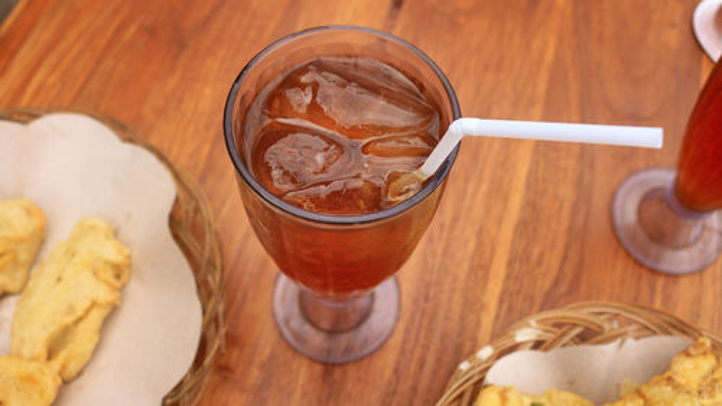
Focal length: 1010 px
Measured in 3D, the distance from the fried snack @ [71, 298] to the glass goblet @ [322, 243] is 0.13 meters.
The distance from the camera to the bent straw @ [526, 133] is 0.35 meters.
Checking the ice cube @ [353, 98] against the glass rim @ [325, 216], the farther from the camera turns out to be the ice cube.
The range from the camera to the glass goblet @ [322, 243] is 0.38 meters.
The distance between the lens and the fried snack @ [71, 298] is 0.44 meters.
